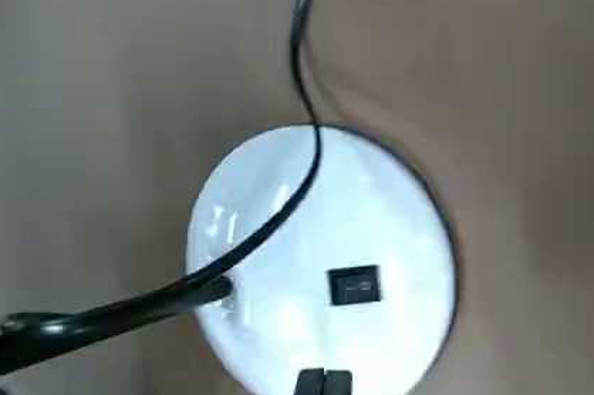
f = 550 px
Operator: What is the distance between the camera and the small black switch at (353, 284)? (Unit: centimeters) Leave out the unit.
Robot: 24.5
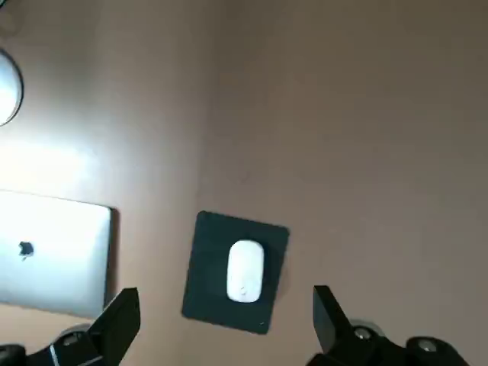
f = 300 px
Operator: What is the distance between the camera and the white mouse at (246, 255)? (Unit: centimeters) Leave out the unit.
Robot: 48.6
